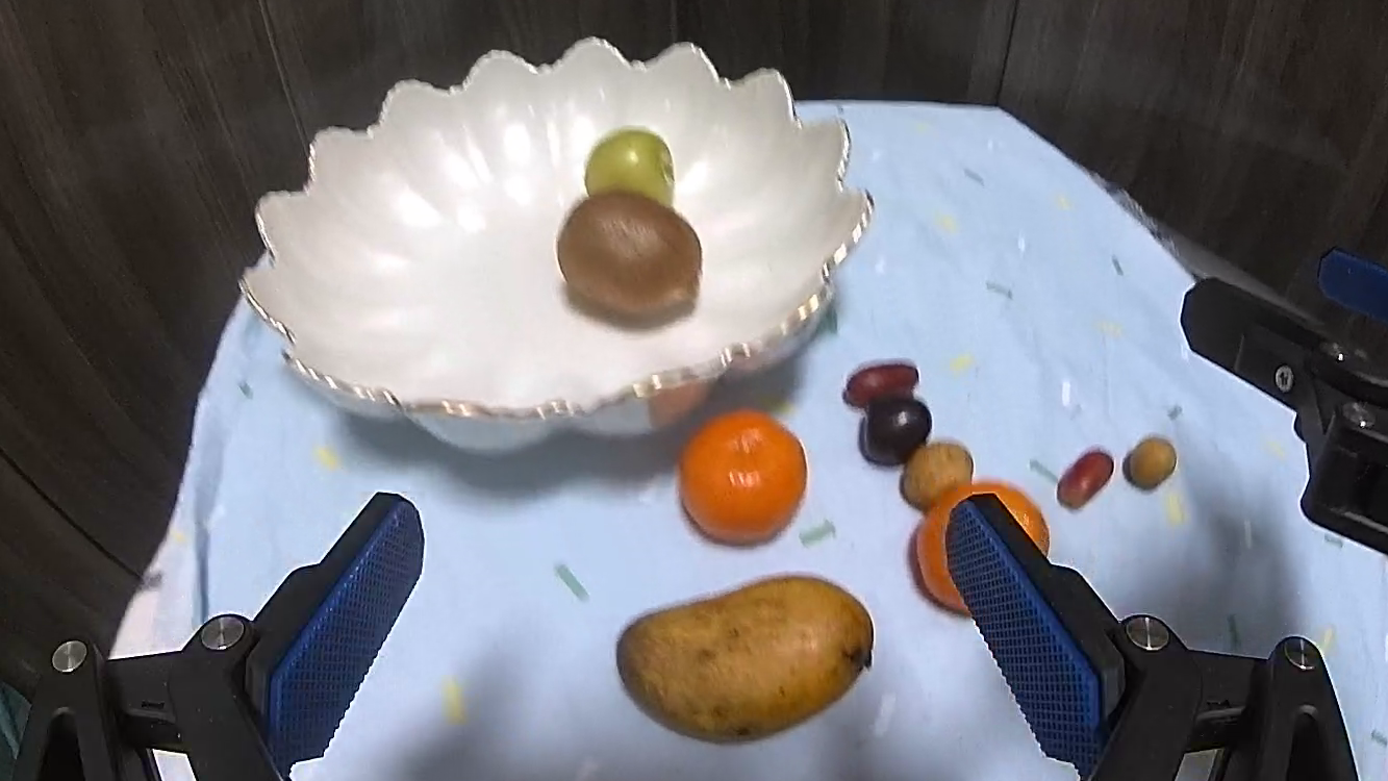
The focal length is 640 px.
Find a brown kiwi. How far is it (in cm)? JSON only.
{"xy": [630, 259], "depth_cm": 26.3}
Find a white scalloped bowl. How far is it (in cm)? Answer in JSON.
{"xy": [410, 282], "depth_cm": 31.1}
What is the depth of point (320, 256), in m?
0.277
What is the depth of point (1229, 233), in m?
0.383
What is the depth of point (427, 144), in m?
0.347
